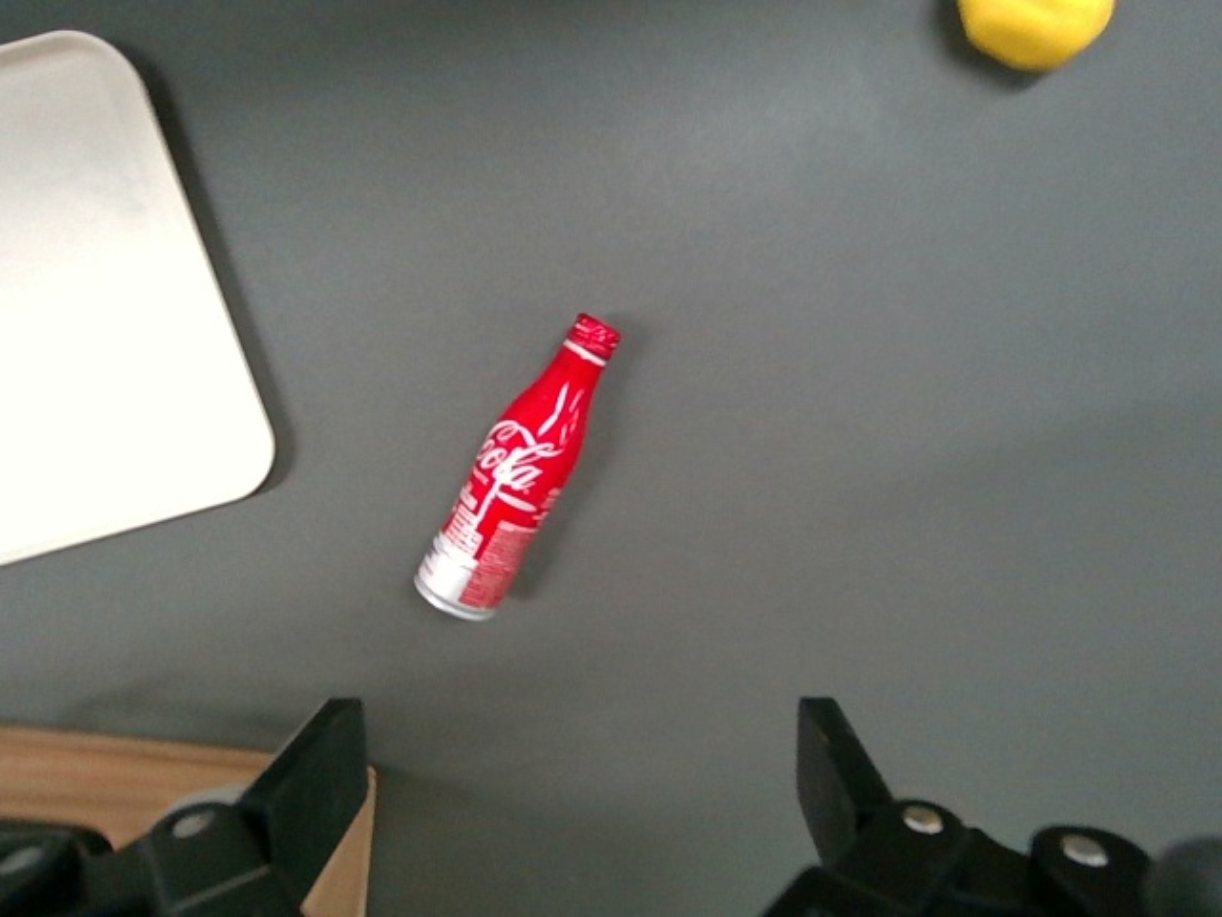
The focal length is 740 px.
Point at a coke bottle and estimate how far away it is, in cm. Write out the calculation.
Position in the image: (518, 480)
Opposite edges: (445, 611), (600, 322)
Size in pixels = √((600 − 445)² + (611 − 322)²) = 328 px
True size ≈ 18.4 cm
Depth = focal length × true size ÷ size in pixels = 740 × 18.4 ÷ 328 = 41.5 cm
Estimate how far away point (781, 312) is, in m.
0.447
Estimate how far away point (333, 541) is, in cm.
45.6
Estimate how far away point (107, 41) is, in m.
0.398
